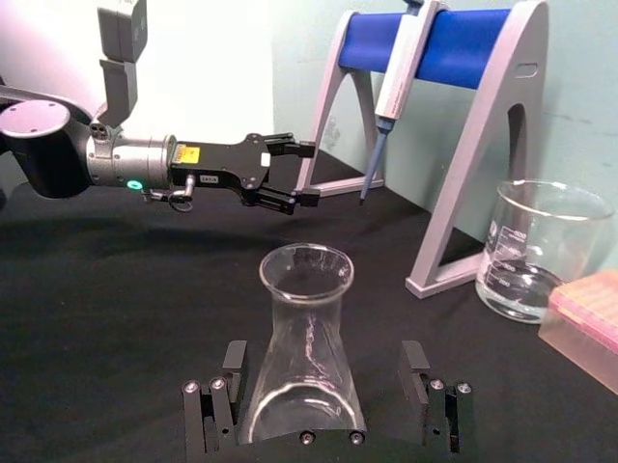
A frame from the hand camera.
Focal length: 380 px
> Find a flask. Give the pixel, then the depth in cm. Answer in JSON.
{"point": [304, 358], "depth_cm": 18.2}
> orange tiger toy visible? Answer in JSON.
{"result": false}
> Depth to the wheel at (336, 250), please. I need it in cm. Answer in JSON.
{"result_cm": null}
